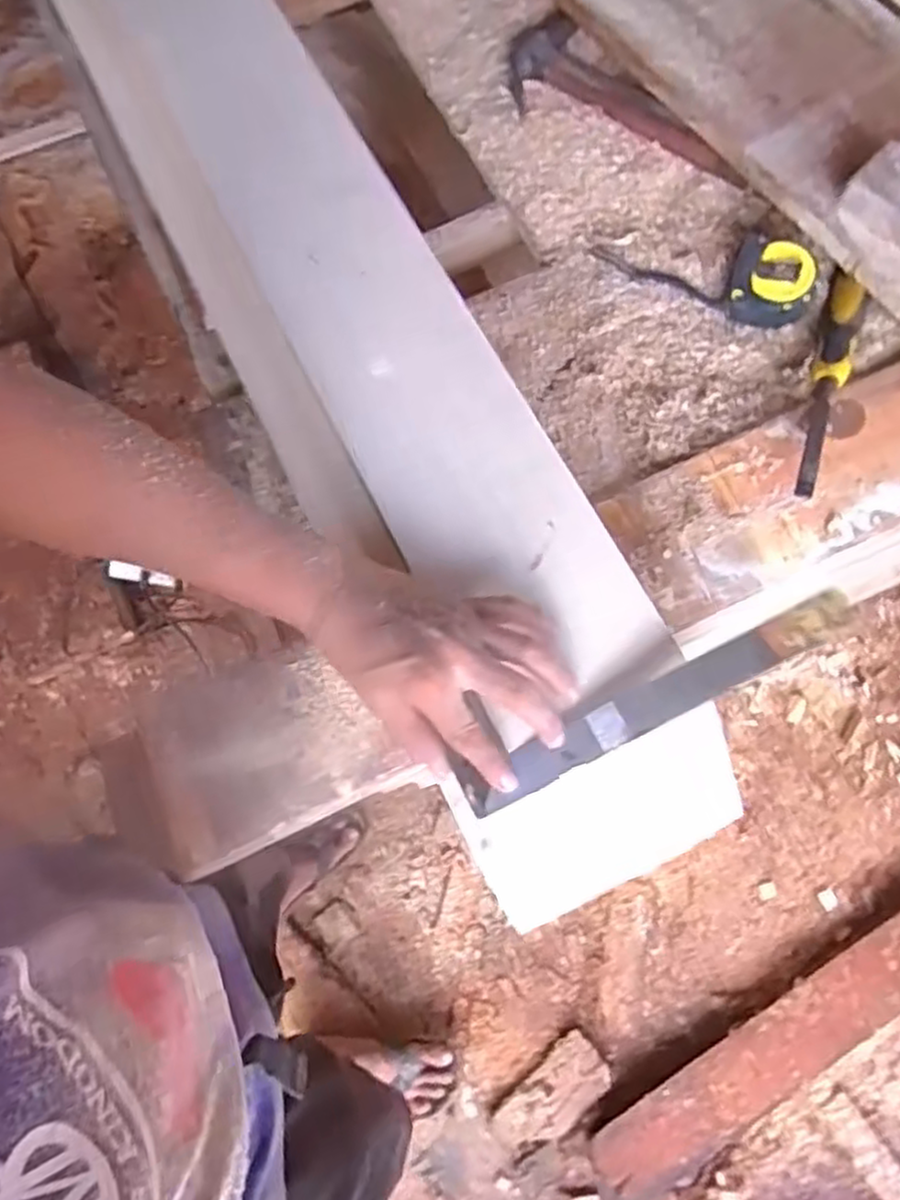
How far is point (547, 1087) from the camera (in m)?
1.097
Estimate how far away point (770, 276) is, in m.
0.603
